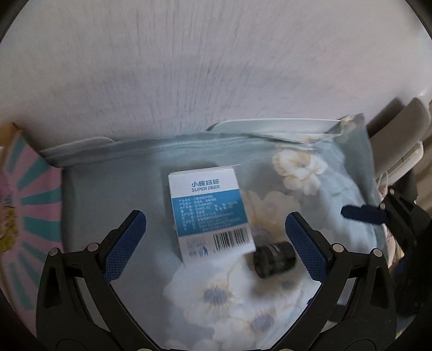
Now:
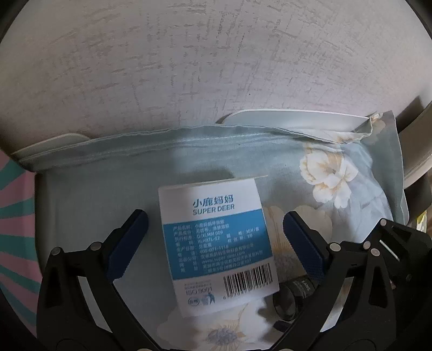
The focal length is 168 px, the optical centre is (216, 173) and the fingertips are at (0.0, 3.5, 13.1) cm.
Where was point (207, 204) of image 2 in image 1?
[201, 185]
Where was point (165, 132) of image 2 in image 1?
[171, 137]
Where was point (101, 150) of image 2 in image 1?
[121, 150]
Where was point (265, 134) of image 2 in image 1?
[243, 137]
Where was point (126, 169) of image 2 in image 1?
[140, 165]
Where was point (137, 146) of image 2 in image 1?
[150, 147]
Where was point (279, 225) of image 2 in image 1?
[255, 204]
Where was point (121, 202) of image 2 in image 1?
[136, 189]
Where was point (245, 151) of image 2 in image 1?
[228, 150]
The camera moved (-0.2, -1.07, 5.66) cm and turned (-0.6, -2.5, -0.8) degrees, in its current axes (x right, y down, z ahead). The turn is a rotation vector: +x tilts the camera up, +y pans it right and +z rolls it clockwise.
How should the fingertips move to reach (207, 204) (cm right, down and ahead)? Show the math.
In image 1: (201, 185)
Lens distortion: small
Without the rotation = (201, 185) rotated by (0.6, 2.5, 0.8) degrees = (208, 183)
Disparity in y = 183 − 204 = -21 px
Pixels from centre = 183 − 173 = 10 px
Depth = (focal length × move down − pixels from centre × move ahead) / disparity = (168 × (-1.07) − 10 × 5.66) / (-21) = (-179.76 − 56.6) / (-21) = -236.36 / (-21) = 11.3 cm
Right of the camera = (x − centre x) × depth / focal length = (207 − 216) × 11.3 / 168 = -0.6 cm
Down from the camera = (y − centre y) × depth / focal length = (204 − 173) × 11.3 / 168 = 2.1 cm
From the fingertips = (right, down, depth) − fingertips = (-0.6, 2.1, 11.3) − (0.0, 3.5, 13.1) = (-0.6, -1.4, -1.8) cm
Is that point where the fingertips would close? maybe
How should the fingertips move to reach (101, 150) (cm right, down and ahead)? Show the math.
In image 1: (121, 150)
Lens distortion: too large to triangulate
Estimated depth ≈ 13.1 cm
Right of the camera ≈ -11.0 cm
Down from the camera ≈ -2.1 cm
From the fingertips = (right, down, depth) − fingertips = (-11.0, -2.1, 13.1) − (0.0, 3.5, 13.1) = (-11.0, -5.6, 0.0) cm
Is that point where the fingertips would close? no
